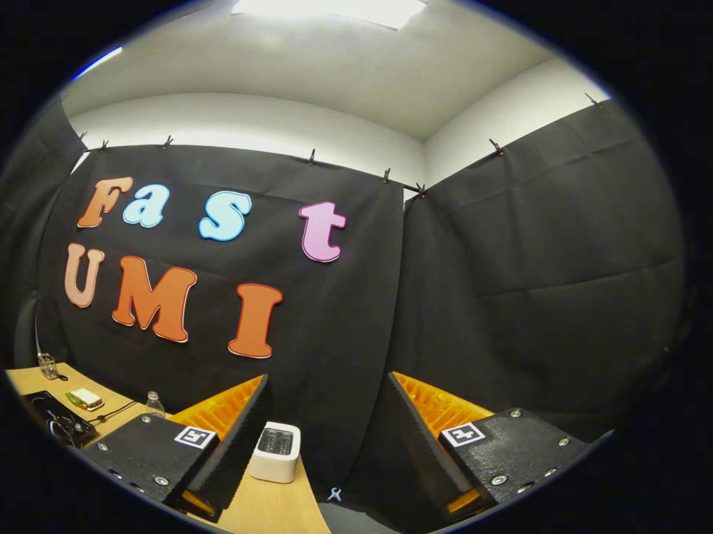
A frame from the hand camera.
Let me know the depth of the point at (312, 472).
A: 15.2 inches
B: 28.0 inches
B
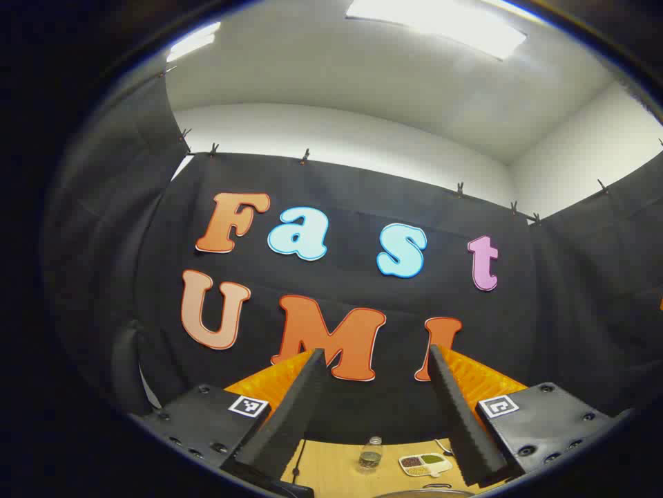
Let me know the depth of the point at (376, 184).
A: 37.3 inches
B: 26.6 inches
B
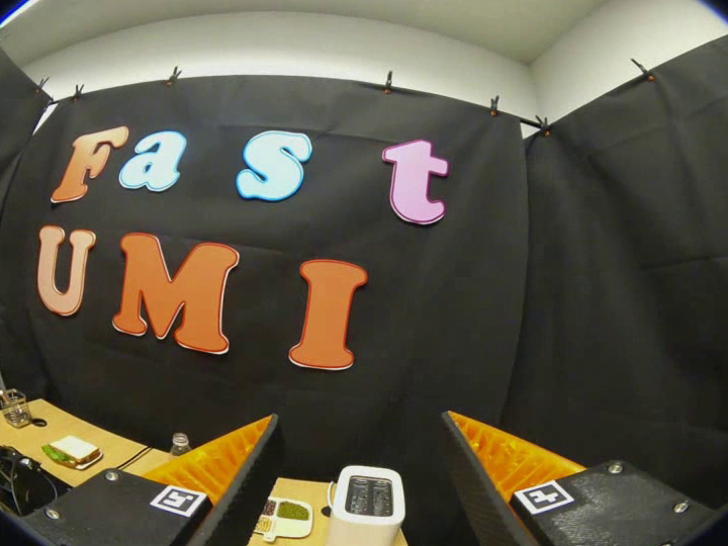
Let me know the depth of the point at (247, 126).
A: 31.5 inches
B: 17.7 inches
A
